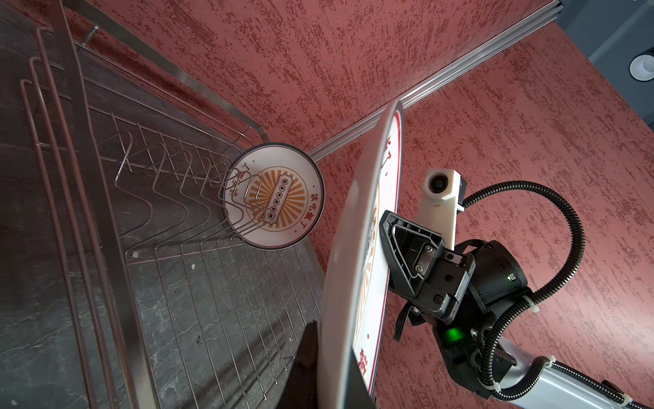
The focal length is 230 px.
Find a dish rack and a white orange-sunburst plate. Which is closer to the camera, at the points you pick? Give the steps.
Dish rack: pixel (194, 308), depth: about 28.6 cm
White orange-sunburst plate: pixel (273, 159), depth: about 42.4 cm
Depths: 28.6 < 42.4
Closer: dish rack
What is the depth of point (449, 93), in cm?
74.3
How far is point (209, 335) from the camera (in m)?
0.290
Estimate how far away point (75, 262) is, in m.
0.203
